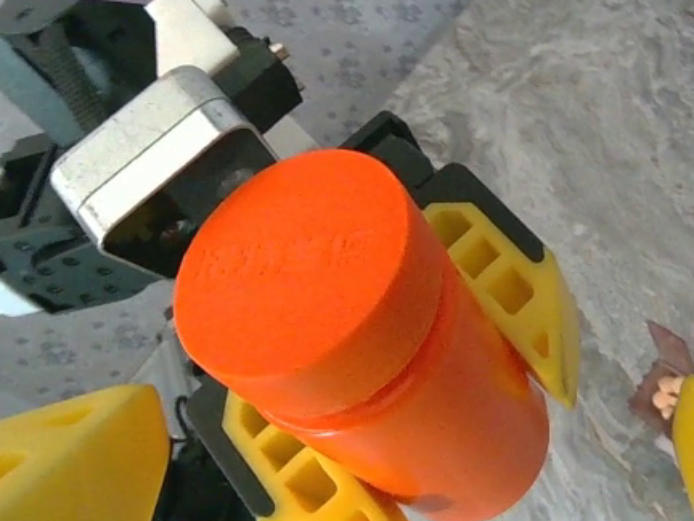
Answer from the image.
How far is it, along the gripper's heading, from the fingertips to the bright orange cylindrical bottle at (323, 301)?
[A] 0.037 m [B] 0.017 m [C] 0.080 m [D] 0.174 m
[B]
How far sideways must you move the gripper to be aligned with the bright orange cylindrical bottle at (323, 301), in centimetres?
Left 1.6 cm.
